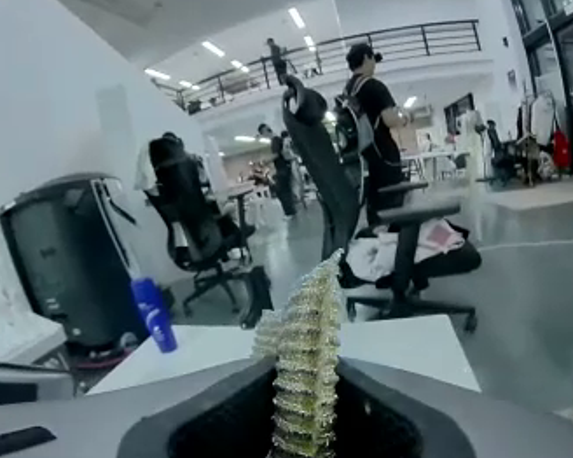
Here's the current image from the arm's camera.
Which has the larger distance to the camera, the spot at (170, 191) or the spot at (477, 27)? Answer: The spot at (477, 27).
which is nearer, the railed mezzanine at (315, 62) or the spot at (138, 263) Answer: The spot at (138, 263).
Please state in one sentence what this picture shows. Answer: The picture shows a wide-angle view of a bright indoor workspace with office chairs and several people, with a ridged, translucent yellowish gripper part in the foreground.
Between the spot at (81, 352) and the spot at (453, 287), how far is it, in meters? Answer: 2.24 meters.
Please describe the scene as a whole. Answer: A ridged, translucent yellowish piece rises from a dark housing at the bottom of the view, in front of a white surface. Beyond it are dark office chairs on a grey floor, a large black object on the left, and a person with a backpack standing near the centre. An upper level with a dark railing runs across the background, and garments hang on the right.
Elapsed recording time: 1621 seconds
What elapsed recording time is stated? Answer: The stated elapsed recording time is 1621 seconds.
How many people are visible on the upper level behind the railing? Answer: One person.
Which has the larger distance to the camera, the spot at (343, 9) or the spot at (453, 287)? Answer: The spot at (343, 9).
